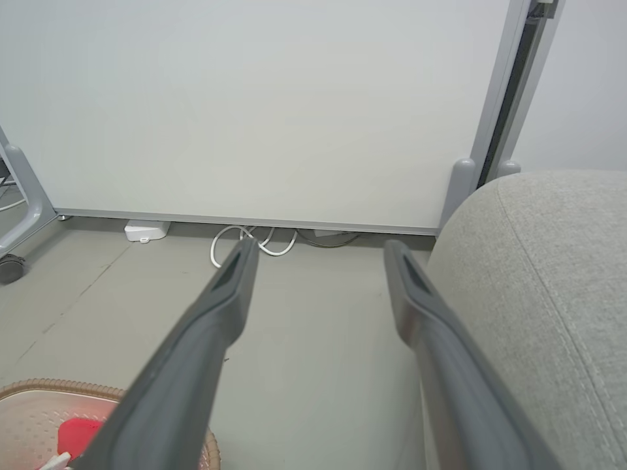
The depth at the point at column 234, row 123 is 23.6 inches.
distance from the point at column 594, row 358 to the point at column 446, row 261 is roughly 7.1 inches
The range from the camera to the point at column 236, row 269 is 3.6 inches.
